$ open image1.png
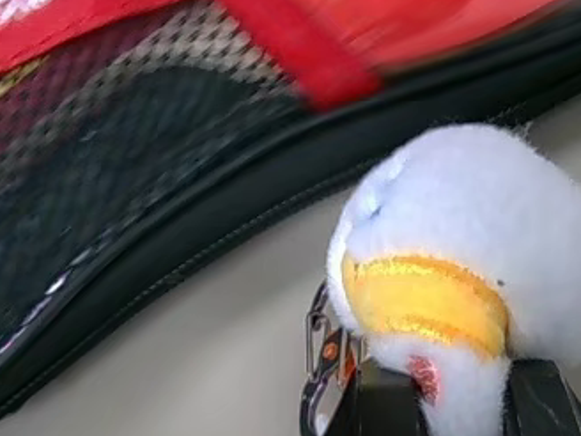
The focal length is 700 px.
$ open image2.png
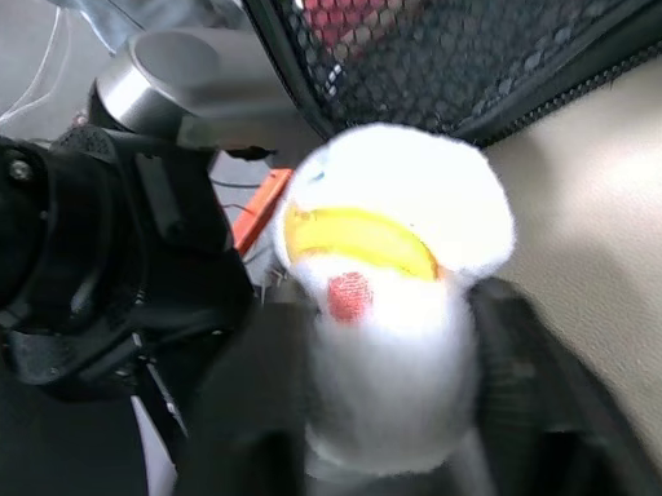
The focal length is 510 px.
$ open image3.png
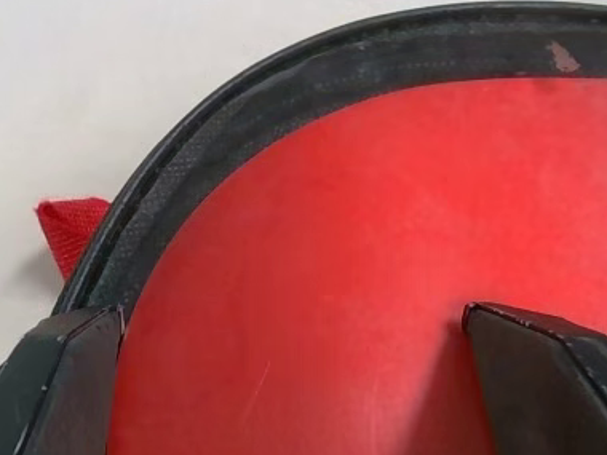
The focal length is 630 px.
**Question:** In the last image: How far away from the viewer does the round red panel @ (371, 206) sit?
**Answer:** 120 millimetres.

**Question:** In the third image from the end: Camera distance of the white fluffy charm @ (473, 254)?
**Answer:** 76 millimetres.

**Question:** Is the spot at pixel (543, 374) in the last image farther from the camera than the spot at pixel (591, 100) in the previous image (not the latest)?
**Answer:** No.

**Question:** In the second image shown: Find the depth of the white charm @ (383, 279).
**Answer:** 84 millimetres.

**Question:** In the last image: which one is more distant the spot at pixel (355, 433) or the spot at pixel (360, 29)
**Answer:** The spot at pixel (360, 29).

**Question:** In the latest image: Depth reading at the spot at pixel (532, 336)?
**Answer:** 87 millimetres.

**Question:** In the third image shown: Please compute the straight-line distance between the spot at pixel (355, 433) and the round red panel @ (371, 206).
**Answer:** 43 millimetres.

